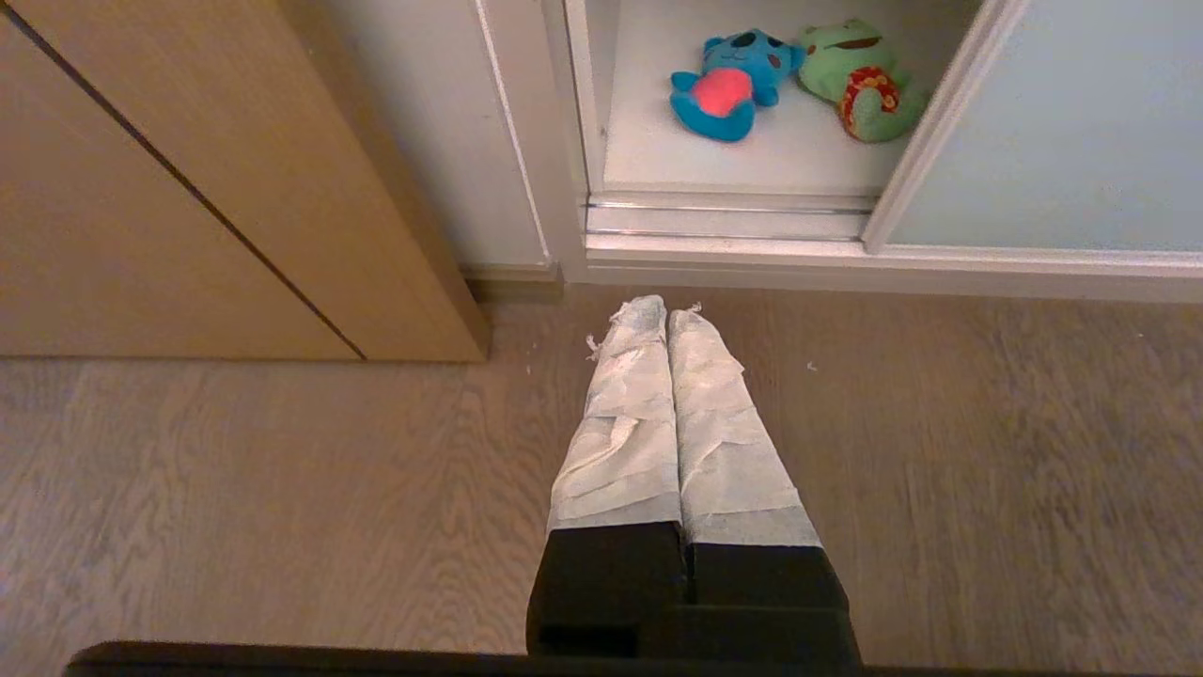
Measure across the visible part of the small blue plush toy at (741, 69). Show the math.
Physical size: about 16.2 cm
Edges: (688, 127), (772, 37)
Apparent size = sqrt((772 - 688)^2 + (127 - 37)^2) = 123 px
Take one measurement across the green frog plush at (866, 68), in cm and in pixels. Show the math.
Physical size: about 10.1 cm
Edges: (833, 102), (889, 47)
Apparent size = sqrt((889 - 833)^2 + (102 - 47)^2) = 78 px
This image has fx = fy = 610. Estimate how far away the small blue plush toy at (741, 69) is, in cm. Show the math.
Depth = focal length * physical size / apparent size = 610 * 16.2 / 123 = 80.3 cm
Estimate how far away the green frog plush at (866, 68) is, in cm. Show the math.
Depth = focal length * physical size / apparent size = 610 * 10.1 / 78 = 79.0 cm
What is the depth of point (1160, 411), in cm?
73.6
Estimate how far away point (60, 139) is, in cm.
43.2
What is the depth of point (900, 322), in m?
0.81
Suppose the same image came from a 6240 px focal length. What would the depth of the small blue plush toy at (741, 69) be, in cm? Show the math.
Depth = focal length * physical size / apparent size = 6240 * 16.2 / 123 = 821.9 cm
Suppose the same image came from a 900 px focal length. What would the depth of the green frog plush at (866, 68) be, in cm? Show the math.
Depth = focal length * physical size / apparent size = 900 * 10.1 / 78 = 116.5 cm
